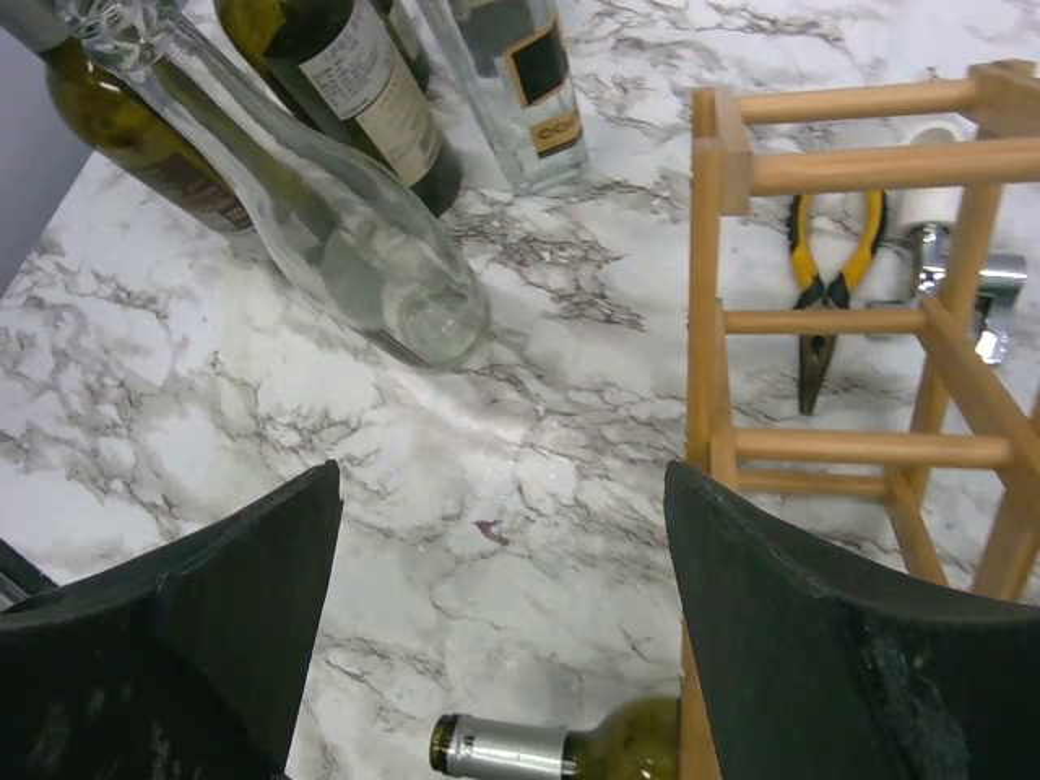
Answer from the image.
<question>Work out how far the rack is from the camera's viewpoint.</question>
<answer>Roughly 233 mm.</answer>
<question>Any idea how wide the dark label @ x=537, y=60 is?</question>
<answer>Maybe 33 mm.</answer>
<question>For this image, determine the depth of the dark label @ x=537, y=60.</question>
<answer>Around 353 mm.</answer>
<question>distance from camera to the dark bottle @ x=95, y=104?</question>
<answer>Around 327 mm.</answer>
